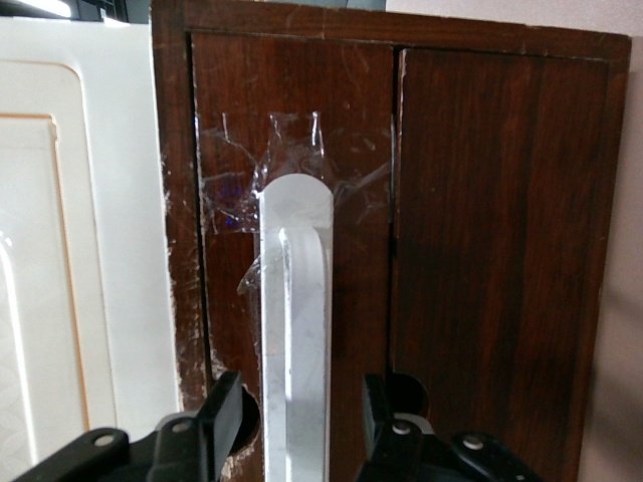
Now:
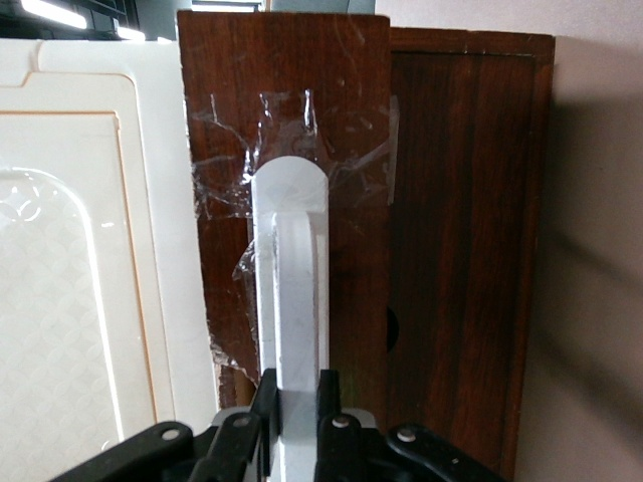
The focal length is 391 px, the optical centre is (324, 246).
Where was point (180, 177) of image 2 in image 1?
[142, 205]
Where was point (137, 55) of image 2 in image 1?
[82, 40]
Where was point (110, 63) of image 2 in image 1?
[44, 47]
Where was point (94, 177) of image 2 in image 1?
[21, 204]
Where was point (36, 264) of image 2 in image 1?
out of view
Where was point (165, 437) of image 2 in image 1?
on the gripper
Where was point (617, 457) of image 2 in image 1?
out of view
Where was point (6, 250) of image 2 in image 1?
out of view
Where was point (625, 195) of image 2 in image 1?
out of view
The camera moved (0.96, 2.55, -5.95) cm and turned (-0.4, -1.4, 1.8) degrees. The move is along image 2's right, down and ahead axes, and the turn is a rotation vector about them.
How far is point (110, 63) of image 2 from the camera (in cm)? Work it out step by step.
In image 1: (44, 47)
Lens distortion: small
Without the rotation = (44, 47) rotated by (0.4, 1.4, -1.8) degrees = (51, 56)
Shift in x = 51 - 110 = -59 px
Pixels from centre = 51 - 324 = -273 px
Depth = (focal length * move right - pixels from centre * move ahead) / shift = (391 * 0.96 - (-273) * (-5.95)) / (-59) = (375.36 - 1624.35) / (-59) = -1248.99 / (-59) = 21.2 cm
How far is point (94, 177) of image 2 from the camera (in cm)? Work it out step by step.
In image 1: (21, 204)
Lens distortion: small
Without the rotation = (21, 204) rotated by (0.4, 1.4, -1.8) degrees = (35, 211)
Shift in x = 35 - 94 = -59 px
Pixels from centre = 35 - 324 = -289 px
Depth = (focal length * move right - pixels from centre * move ahead) / shift = (391 * 0.96 - (-289) * (-5.95)) / (-59) = (375.36 - 1719.55) / (-59) = -1344.19 / (-59) = 22.8 cm
